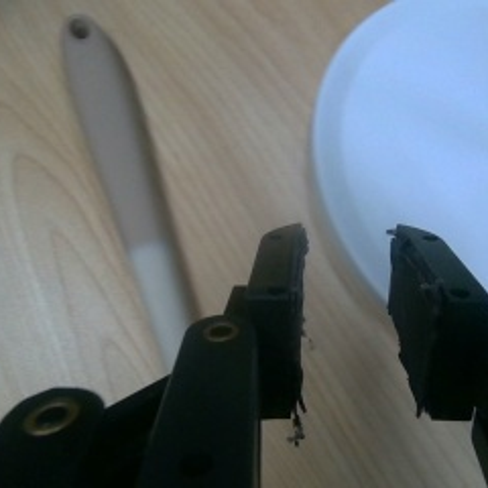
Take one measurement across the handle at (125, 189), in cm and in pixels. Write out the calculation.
Actual span ≈ 2.3 cm
Edges: (106, 196), (160, 178)
Span in the image = √((160 − 106)² + (196 − 178)²) = 57 px
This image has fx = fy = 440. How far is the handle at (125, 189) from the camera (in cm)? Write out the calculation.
Depth = focal length × actual span ÷ span in the image = 440 × 2.3 ÷ 57 = 17.8 cm
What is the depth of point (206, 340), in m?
0.07
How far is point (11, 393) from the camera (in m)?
0.15
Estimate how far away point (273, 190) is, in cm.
19.4
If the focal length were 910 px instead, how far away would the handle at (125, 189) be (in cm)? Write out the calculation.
Depth = focal length × actual span ÷ span in the image = 910 × 2.3 ÷ 57 = 36.7 cm
